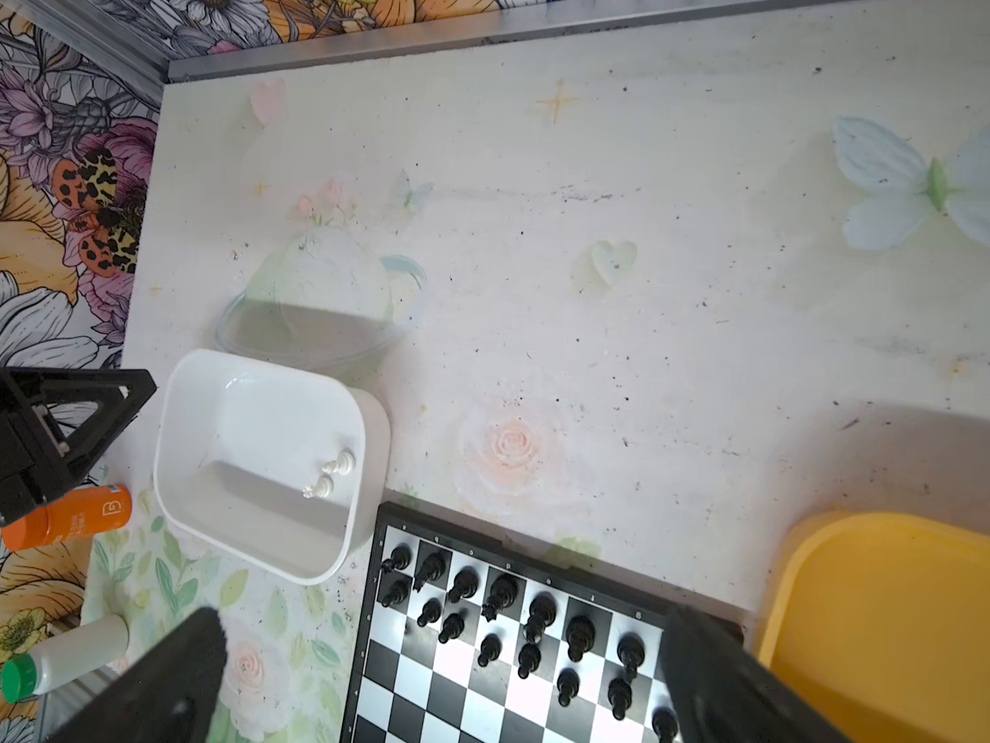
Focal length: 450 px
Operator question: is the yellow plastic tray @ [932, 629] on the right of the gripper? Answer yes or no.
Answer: Yes
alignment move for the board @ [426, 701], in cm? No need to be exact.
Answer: You'd go 1 cm left and 31 cm down.
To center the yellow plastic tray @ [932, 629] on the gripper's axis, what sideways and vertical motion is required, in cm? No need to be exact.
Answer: It's 29 cm right and 15 cm down in the gripper's frame.
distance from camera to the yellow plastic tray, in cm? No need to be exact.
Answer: Estimated at 26 cm.
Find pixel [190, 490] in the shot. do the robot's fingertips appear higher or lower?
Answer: In the shot, the robot's fingertips appear lower than pixel [190, 490].
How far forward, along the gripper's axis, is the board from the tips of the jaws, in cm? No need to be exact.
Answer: Around 16 cm forward.
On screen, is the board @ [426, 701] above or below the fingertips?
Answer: The board @ [426, 701] appears below the fingertips in the picture.
